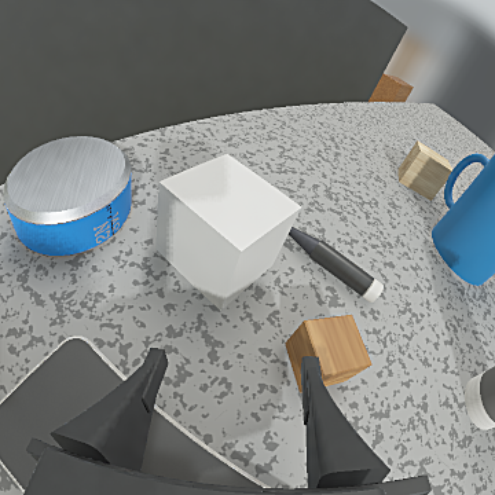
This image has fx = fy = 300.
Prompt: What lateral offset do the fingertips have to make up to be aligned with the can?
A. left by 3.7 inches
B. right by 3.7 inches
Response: A

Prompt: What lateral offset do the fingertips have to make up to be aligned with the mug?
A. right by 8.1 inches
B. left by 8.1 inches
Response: A

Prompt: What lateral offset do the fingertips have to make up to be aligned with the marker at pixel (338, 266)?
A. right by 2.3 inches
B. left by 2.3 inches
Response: A

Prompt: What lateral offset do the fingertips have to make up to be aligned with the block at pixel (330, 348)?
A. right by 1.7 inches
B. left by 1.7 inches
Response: A

